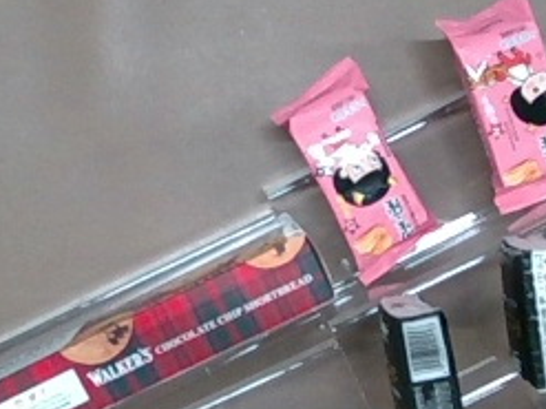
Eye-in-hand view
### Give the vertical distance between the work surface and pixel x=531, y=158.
2.6in

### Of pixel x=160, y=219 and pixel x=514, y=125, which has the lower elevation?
Pixel x=160, y=219

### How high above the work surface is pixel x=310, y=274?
4.3in

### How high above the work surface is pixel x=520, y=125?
2.6in

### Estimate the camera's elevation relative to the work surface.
22.3in

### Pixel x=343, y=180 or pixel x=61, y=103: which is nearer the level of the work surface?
Pixel x=61, y=103

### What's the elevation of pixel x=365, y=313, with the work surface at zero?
0.6in

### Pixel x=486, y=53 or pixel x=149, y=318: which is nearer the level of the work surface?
Pixel x=486, y=53

